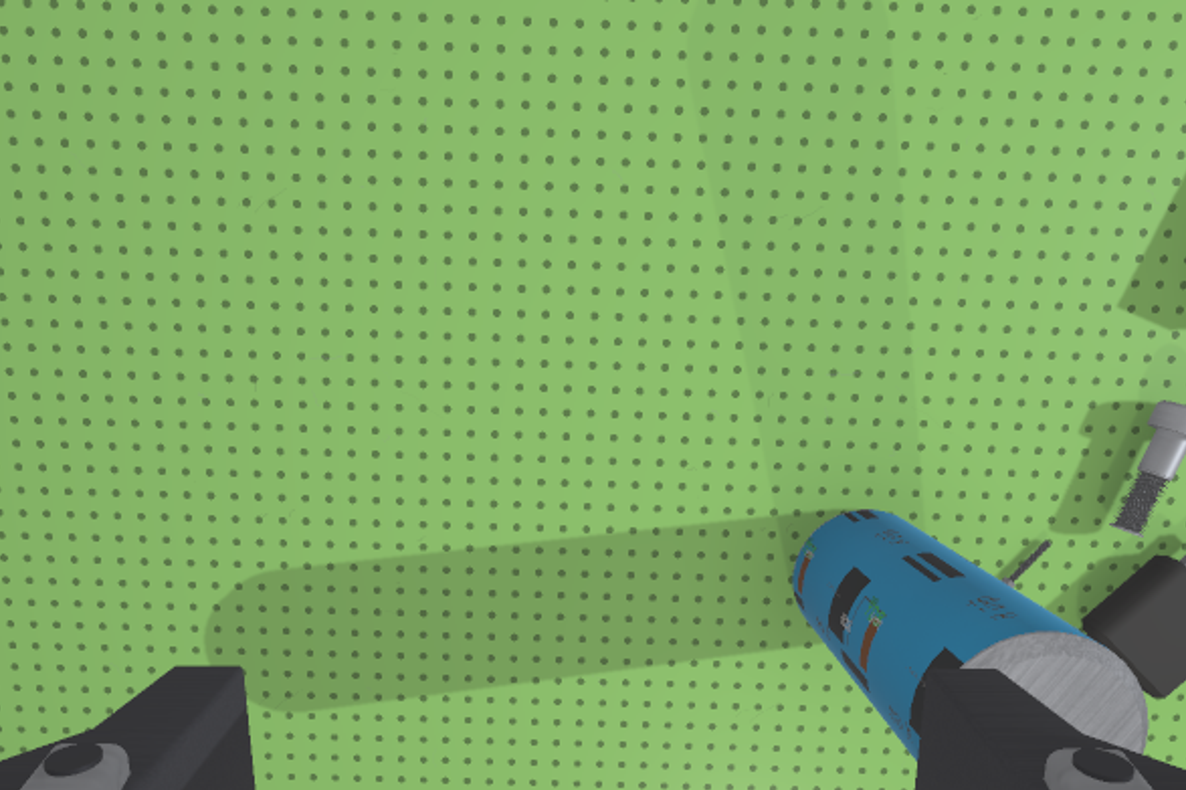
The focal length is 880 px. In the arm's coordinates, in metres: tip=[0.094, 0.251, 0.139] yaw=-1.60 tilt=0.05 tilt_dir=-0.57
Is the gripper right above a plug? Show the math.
Plug: pixel (1158, 621)
Going straight down, the gripper lands at: (565, 442)
Gap right in the image ≈ 0.220 m
Gap up in the image ≈ -0.066 m
Image right, in the arm's axes = (cos(yaw), sin(yaw)) = (cos(-1.60), sin(-1.60)) = (-0.029, -1.000)
Image up, in the arm's axes = (-sin(yaw), cos(yaw)) = (1.000, -0.029)
Move = gap right × image right + gap up × image up = 0.220 × (-0.029, -1.000) + (-0.066) × (1.000, -0.029) = (-0.072, -0.218) m
Target = tip + move = (0.094, 0.251) + (-0.072, -0.218) = (0.022, 0.033) m
Distance to move = √((-0.072)² + (-0.218)²) = 0.230 m
Lined up (within 0.02 m)? 0.230 ≥ 0.02, so no
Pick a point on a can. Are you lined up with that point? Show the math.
Can: pixel (950, 621)
Going straight down, the gripper lands at: (565, 442)
Gap right in the image ≈ 0.098 m
Gap up in the image ≈ -0.029 m
Image right, in the arm's axes = (cos(yaw), sin(yaw)) = (cos(-1.60), sin(-1.60)) = (-0.029, -1.000)
Image up, in the arm's axes = (-sin(yaw), cos(yaw)) = (1.000, -0.029)
Move = gap right × image right + gap up × image up = 0.098 × (-0.029, -1.000) + (-0.029) × (1.000, -0.029) = (-0.032, -0.097) m
Target = tip + move = (0.094, 0.251) + (-0.032, -0.097) = (0.062, 0.154) m
Distance to move = √((-0.032)² + (-0.097)²) = 0.102 m
Lined up (within 0.02 m)? 0.102 ≥ 0.02, so no
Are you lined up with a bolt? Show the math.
Bolt: pixel (1027, 564)
Going straight down, the gripper lands at: (565, 442)
Gap right in the image ≈ 0.175 m
Gap up in the image ≈ -0.047 m
Image right, in the arm's axes = (cos(yaw), sin(yaw)) = (cos(-1.60), sin(-1.60)) = (-0.029, -1.000)
Image up, in the arm's axes = (-sin(yaw), cos(yaw)) = (1.000, -0.029)
Move = gap right × image right + gap up × image up = 0.175 × (-0.029, -1.000) + (-0.047) × (1.000, -0.029) = (-0.052, -0.174) m
Target = tip + move = (0.094, 0.251) + (-0.052, -0.174) = (0.042, 0.077) m
Distance to move = √((-0.052)² + (-0.174)²) = 0.182 m
Lined up (within 0.02 m)? 0.182 ≥ 0.02, so no
